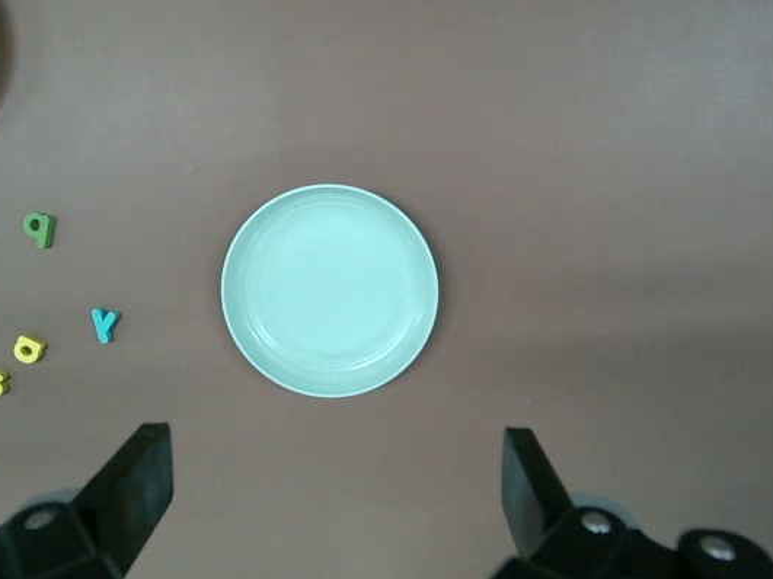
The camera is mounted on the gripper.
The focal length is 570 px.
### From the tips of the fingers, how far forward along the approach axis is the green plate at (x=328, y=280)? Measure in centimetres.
~37.0 cm

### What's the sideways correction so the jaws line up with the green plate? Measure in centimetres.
3.4 cm to the left

